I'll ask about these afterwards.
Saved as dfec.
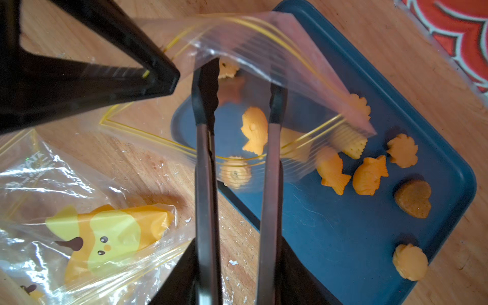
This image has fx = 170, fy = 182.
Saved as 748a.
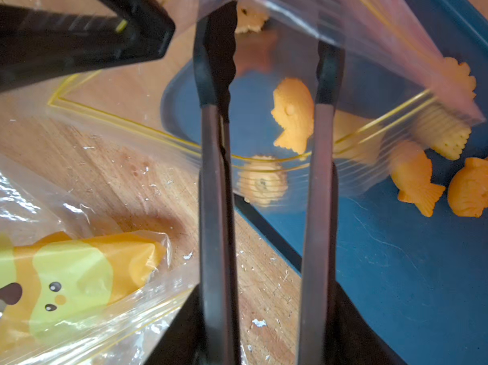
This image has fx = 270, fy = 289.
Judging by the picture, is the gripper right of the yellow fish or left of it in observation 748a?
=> Left
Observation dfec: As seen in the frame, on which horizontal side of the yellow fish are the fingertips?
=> Left
